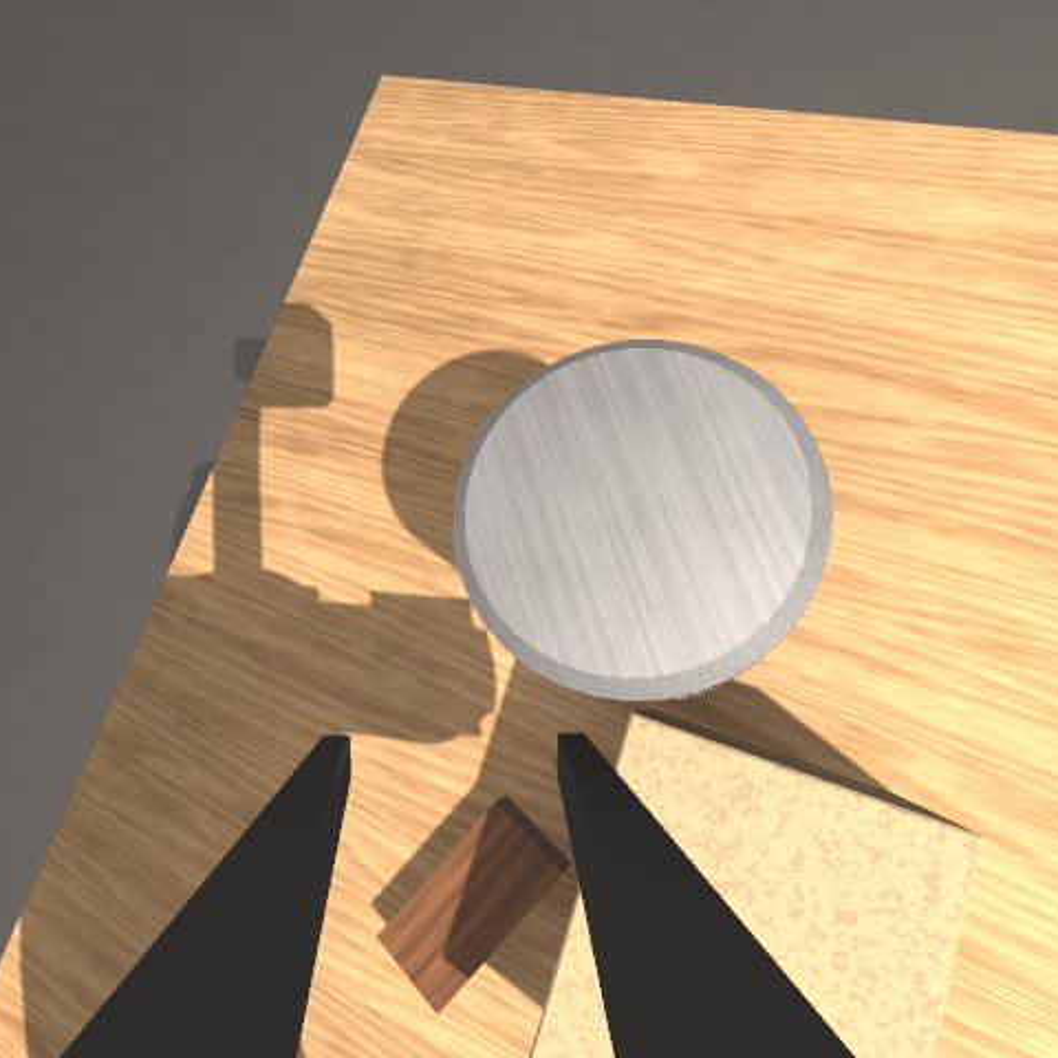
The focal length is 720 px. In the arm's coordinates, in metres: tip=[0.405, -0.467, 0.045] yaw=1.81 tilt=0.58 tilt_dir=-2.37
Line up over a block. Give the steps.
Block: at (472, 902)
Going straight down, the gripper lands at: (545, 733)
Offset right in the picture ≈ -0.022 m
Offset up in the picture ≈ -0.050 m
Picture right, in the arm's axes = (cos(yaw), sin(yaw)) = (cos(1.81), sin(1.81)) = (-0.237, 0.972)
Picture up, in the arm's axes = (-sin(yaw), cos(yaw)) = (-0.972, -0.237)
Move = offset right × picture right + offset up × picture up = -0.022 × (-0.237, 0.972) + (-0.050) × (-0.972, -0.237) = (0.054, -0.010) m
New position = tip + move = (0.405, -0.467) + (0.054, -0.010) = (0.459, -0.477) m
Length of the move = √(0.054² + (-0.010)²) = 0.055 m
Lined up before the move (within 0.02 m)? 0.055 ≥ 0.02, so no
